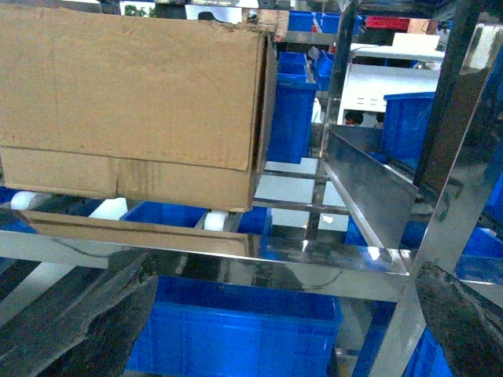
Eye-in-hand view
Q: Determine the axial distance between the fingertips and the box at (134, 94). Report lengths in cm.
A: 26 centimetres
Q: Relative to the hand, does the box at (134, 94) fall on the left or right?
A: Left
